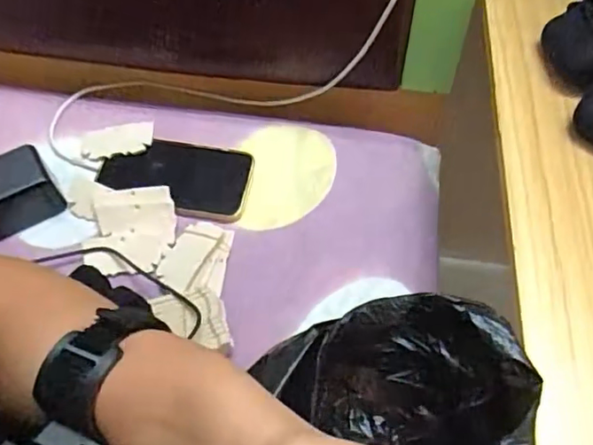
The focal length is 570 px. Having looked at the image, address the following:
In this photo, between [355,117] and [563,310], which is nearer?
[563,310]

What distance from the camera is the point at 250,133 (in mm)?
587

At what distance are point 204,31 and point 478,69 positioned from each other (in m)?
0.255

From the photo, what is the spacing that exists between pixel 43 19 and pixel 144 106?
120 mm

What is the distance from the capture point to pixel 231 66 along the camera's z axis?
564mm

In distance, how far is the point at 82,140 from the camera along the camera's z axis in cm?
59.0

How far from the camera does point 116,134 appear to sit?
58.3 cm

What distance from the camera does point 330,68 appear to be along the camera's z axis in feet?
1.787

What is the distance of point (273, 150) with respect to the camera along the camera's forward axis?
1.876ft

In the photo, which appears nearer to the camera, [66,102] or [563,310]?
[563,310]

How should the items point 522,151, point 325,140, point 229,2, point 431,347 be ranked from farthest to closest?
point 325,140, point 229,2, point 522,151, point 431,347

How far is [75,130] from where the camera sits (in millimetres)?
601

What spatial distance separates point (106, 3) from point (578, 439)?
49.0 centimetres

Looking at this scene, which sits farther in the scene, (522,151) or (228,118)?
(228,118)

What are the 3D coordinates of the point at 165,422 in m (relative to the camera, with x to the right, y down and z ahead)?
(-0.051, 0.078, 0.228)

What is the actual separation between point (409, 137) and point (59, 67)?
0.367 meters

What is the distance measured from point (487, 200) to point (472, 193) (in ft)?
0.057

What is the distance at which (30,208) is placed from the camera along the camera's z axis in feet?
1.742

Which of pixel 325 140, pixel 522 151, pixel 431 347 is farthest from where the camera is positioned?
pixel 325 140

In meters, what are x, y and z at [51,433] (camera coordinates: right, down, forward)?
(-0.106, 0.092, 0.258)

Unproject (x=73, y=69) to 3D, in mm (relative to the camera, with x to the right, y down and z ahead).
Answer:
(-229, -158, 608)

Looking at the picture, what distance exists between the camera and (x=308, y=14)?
1.547ft

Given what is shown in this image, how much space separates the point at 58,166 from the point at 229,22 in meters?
0.225
